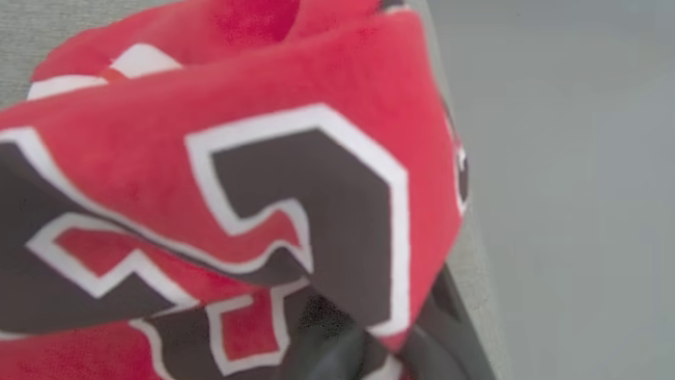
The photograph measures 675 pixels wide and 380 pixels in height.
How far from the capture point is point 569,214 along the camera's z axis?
28.98 inches

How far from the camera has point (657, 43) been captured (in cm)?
90.7

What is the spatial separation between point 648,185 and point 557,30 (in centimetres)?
30.4

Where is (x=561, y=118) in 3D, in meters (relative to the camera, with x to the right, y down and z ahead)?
(0.359, -0.113, 0.800)

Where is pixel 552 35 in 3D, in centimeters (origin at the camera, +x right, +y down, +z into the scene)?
(37.4, -26.8, 86.1)

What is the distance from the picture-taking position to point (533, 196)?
0.732 metres

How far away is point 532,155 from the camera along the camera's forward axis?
75.5 cm

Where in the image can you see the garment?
(52, 268)

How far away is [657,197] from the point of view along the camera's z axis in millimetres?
781

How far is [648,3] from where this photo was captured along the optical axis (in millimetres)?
945

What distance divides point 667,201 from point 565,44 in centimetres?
31.0

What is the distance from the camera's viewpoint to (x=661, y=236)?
75.3cm

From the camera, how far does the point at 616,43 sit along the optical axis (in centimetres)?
89.2
